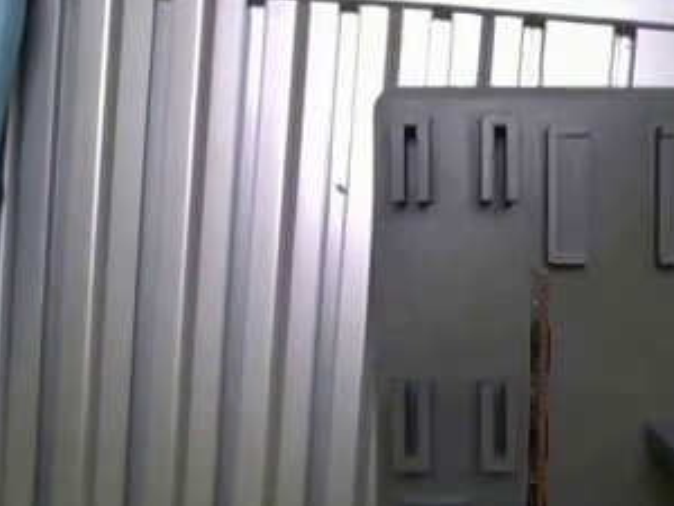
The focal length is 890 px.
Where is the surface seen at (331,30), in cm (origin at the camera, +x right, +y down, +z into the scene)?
(-0.1, -9.5, 38.7)

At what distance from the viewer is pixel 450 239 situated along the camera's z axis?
373 millimetres

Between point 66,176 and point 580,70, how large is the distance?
0.225 m

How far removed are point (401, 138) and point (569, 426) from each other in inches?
5.53

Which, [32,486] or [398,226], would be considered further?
[32,486]

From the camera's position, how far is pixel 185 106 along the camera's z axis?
1.293 feet

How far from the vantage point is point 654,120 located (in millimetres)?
361

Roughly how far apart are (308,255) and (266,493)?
10.6 centimetres

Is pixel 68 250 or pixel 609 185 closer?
pixel 609 185

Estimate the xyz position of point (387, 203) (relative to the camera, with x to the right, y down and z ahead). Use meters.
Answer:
(0.022, -0.020, 0.373)

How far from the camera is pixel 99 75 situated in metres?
0.397

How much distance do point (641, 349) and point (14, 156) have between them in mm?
280

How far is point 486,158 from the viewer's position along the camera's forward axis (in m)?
0.355

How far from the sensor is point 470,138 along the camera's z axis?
1.211ft

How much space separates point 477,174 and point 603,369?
9.9 cm

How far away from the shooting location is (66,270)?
0.399 meters

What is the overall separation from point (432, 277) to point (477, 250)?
2.2cm

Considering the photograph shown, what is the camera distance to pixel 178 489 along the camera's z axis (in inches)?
15.67

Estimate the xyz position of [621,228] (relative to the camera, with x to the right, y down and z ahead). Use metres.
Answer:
(0.120, -0.011, 0.364)

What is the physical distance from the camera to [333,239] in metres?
0.388

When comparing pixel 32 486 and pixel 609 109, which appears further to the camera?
pixel 32 486
